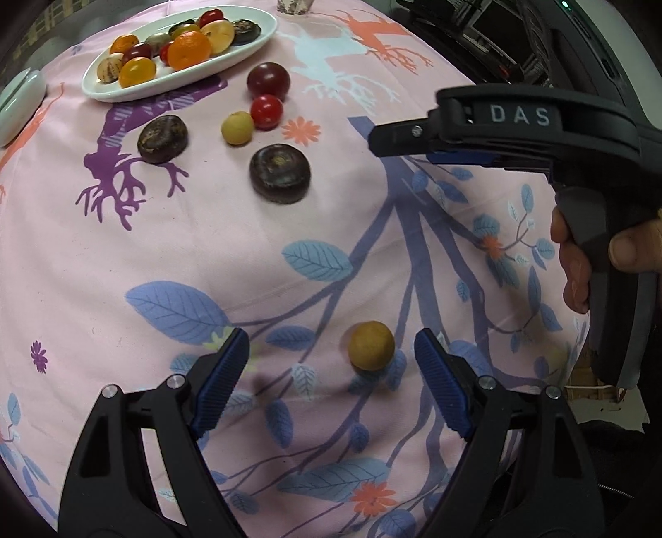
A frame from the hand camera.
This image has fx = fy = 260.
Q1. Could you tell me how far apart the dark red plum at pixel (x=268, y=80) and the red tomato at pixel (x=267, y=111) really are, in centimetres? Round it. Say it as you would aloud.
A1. three centimetres

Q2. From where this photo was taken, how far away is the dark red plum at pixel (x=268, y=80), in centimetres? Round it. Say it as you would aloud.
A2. sixteen centimetres

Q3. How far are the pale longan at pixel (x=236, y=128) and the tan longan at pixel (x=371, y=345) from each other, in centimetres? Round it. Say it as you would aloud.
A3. seventeen centimetres

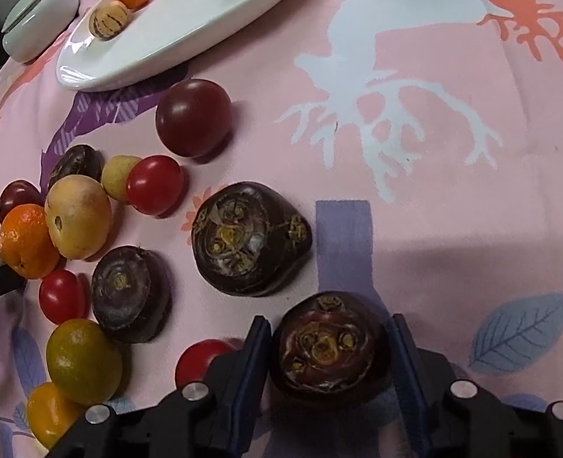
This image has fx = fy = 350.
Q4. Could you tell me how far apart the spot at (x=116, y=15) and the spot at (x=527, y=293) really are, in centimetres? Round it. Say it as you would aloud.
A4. thirty-eight centimetres

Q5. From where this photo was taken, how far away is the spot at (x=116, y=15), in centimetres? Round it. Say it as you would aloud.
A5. twenty-six centimetres

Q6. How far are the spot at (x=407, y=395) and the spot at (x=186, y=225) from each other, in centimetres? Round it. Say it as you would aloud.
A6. thirteen centimetres

